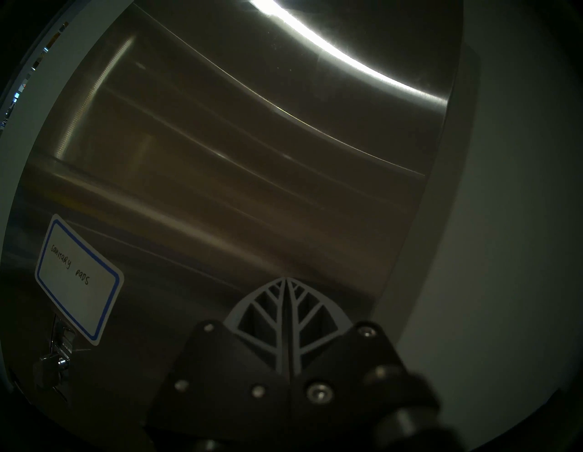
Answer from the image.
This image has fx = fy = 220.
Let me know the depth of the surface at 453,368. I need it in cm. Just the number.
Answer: 15.7
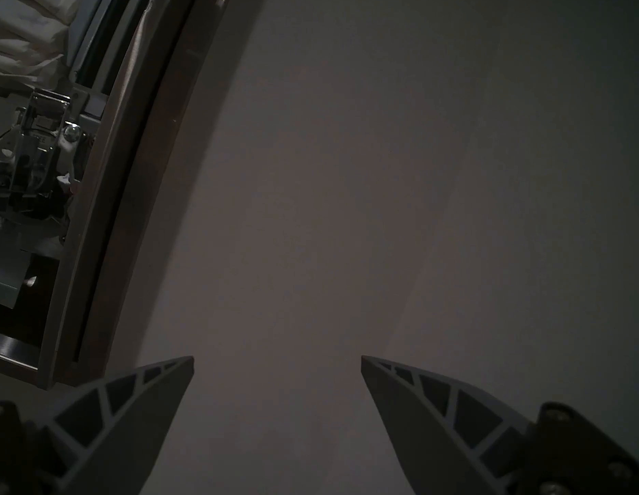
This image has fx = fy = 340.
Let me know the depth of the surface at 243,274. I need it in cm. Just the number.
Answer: 28.0
